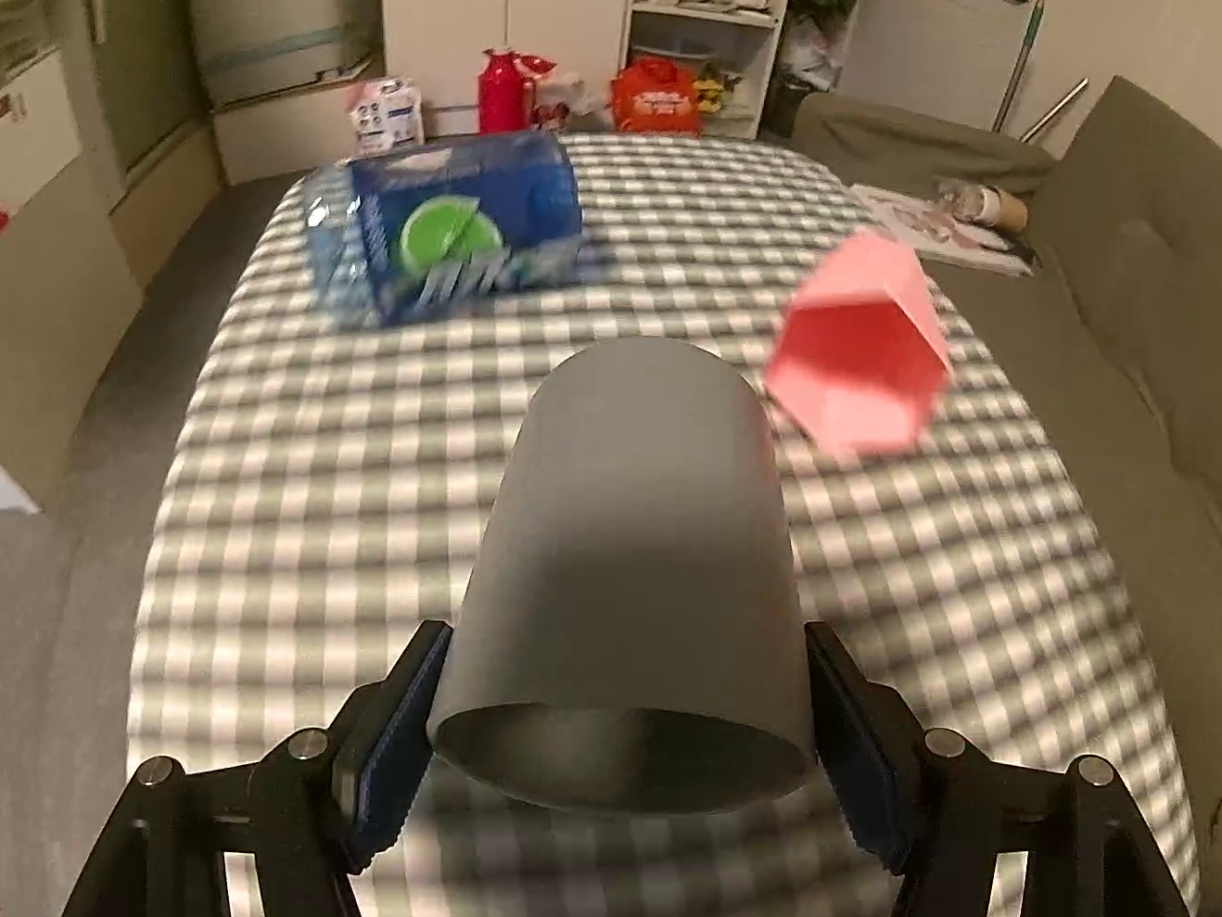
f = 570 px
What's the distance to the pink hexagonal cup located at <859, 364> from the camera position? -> 7.5 inches
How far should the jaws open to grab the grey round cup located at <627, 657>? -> 2.3 inches
